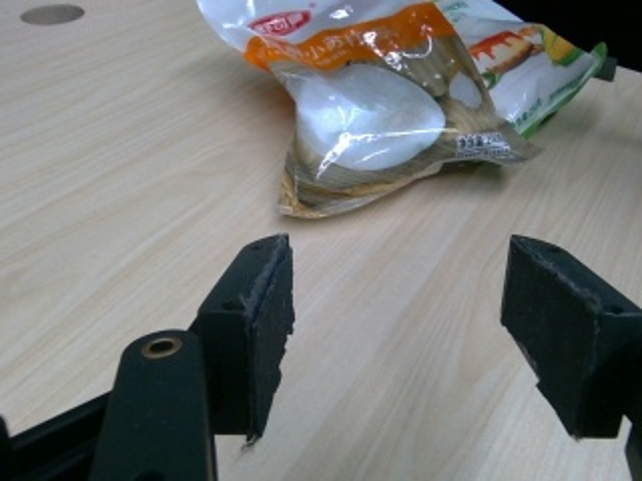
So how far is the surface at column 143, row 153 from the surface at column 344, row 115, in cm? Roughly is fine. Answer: 13 cm.
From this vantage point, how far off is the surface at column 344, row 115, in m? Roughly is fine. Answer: 0.23 m.
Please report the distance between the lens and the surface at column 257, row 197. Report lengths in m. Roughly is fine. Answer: 0.24 m.
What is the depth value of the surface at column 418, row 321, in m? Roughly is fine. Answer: 0.19 m.
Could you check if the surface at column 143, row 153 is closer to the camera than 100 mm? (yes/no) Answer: No.
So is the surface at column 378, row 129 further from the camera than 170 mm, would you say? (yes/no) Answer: Yes.
